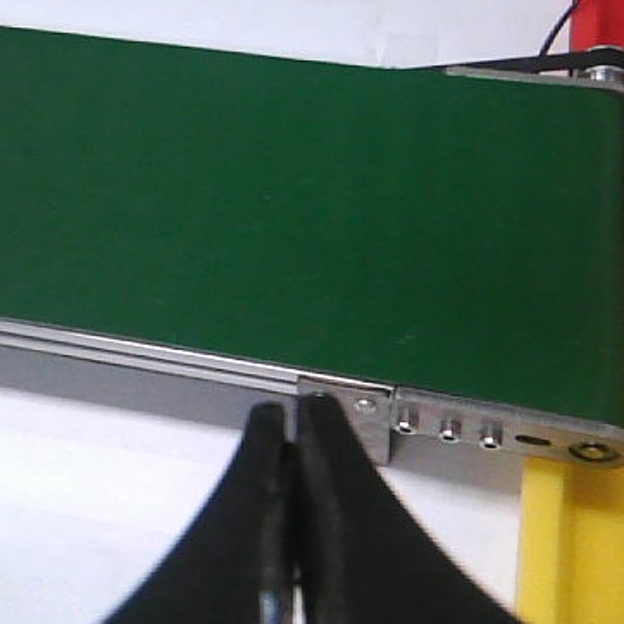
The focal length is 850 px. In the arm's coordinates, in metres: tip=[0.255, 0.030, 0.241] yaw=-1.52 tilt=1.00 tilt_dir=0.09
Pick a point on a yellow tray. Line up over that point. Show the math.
Yellow tray: pixel (600, 595)
Spot straight below the gripper: below the image
Offset right in the image ≈ 0.093 m
Offset up in the image ≈ 0.036 m
Image right, in the arm's axes = (cos(yaw), sin(yaw)) = (cos(-1.52), sin(-1.52)) = (0.051, -0.999)
Image up, in the arm's axes = (-sin(yaw), cos(yaw)) = (0.999, 0.051)
Move = offset right * image right + offset up * image up = 0.093 * (0.051, -0.999) + 0.036 * (0.999, 0.051) = (0.041, -0.091) m
New position = tip + move = (0.255, 0.030) + (0.041, -0.091) = (0.296, -0.061) m
Distance to move = sqrt(0.041^2 + (-0.091)^2) = 0.100 m
Lined up before the move (within 0.02 m)? 0.100 >= 0.02, so no
